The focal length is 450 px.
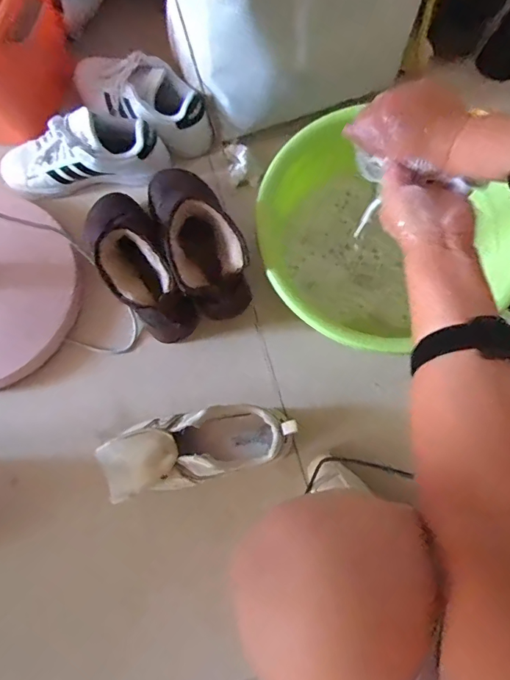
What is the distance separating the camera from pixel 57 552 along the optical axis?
90.1 centimetres

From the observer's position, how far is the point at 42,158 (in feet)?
2.410

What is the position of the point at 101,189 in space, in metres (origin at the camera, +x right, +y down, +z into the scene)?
(-0.270, -0.265, 0.793)

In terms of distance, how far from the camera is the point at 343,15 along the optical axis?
0.610 metres

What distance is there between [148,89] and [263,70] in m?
0.234

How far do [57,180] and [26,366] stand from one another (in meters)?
0.314

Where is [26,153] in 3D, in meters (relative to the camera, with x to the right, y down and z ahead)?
(-0.379, -0.310, 0.746)

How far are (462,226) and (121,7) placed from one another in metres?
0.842

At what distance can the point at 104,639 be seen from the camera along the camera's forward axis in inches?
32.56

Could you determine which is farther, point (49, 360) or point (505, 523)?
point (49, 360)

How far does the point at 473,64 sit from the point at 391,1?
0.929 ft

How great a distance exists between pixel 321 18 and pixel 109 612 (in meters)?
1.063

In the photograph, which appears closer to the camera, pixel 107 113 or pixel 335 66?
pixel 335 66

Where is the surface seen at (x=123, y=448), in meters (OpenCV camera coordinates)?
(-0.178, 0.147, 0.612)

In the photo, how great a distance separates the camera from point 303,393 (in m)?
0.675

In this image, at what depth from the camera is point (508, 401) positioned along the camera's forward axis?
310 mm

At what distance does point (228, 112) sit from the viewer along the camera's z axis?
74.0 centimetres

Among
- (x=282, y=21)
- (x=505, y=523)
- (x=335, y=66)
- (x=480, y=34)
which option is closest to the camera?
(x=505, y=523)

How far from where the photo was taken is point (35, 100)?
804 mm

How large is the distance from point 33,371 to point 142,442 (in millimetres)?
248

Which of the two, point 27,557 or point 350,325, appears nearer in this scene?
point 350,325

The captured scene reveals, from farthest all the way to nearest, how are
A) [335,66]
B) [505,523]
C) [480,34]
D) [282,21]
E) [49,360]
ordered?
[480,34]
[49,360]
[335,66]
[282,21]
[505,523]

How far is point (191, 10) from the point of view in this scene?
61.2cm
